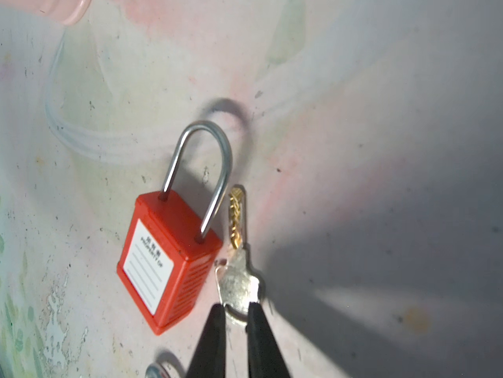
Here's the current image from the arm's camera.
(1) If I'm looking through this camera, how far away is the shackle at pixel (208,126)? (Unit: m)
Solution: around 0.106 m
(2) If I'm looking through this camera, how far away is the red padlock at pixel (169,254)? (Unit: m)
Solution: around 0.106 m
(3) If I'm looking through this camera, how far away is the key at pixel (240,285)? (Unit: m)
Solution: around 0.111 m
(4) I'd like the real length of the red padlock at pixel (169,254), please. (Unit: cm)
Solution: around 8.8 cm
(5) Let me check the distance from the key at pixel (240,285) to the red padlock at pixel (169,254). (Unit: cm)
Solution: around 3.2 cm
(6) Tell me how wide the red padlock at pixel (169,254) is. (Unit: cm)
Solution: around 4.0 cm
